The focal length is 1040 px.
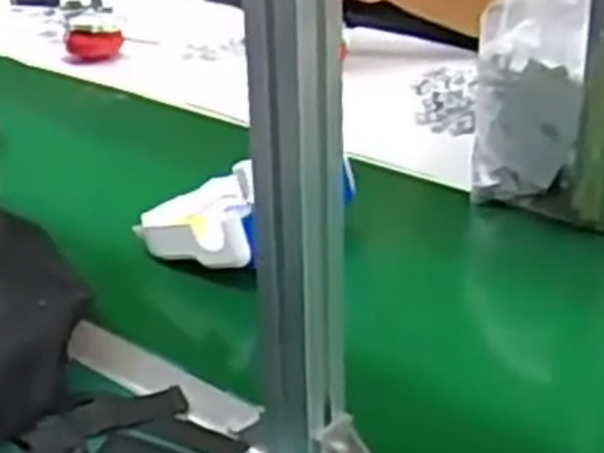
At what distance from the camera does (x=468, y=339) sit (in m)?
1.225

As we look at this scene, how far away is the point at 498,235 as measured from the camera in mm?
1110

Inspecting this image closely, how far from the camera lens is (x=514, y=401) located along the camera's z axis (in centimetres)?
119.4

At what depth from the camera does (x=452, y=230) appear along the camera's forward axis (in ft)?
3.858

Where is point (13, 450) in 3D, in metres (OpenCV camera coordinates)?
(-0.204, 0.159, 0.720)

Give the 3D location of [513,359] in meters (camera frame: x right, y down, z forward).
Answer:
(0.225, 0.143, 1.170)

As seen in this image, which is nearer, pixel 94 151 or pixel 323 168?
pixel 323 168

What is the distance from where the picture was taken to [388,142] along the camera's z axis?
1.207 m

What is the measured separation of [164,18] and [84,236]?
0.339 metres

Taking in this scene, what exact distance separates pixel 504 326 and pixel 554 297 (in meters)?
0.100

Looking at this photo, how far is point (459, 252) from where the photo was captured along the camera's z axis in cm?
117.9

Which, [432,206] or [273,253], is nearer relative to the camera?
[273,253]

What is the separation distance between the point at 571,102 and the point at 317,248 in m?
0.419

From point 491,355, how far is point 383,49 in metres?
0.427

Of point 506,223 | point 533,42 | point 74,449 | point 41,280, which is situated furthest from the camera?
point 506,223

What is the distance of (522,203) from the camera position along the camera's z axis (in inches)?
40.77

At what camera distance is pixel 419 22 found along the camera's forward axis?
1.311m

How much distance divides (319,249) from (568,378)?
1.851ft

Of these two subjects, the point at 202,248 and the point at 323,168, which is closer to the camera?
the point at 323,168

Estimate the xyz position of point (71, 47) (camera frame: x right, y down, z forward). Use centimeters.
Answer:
(-31.8, -24.8, 140.3)

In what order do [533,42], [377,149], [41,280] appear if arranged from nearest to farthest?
[41,280] < [533,42] < [377,149]

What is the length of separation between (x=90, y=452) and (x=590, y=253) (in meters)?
0.522

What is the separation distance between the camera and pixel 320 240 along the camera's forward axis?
62.6 cm
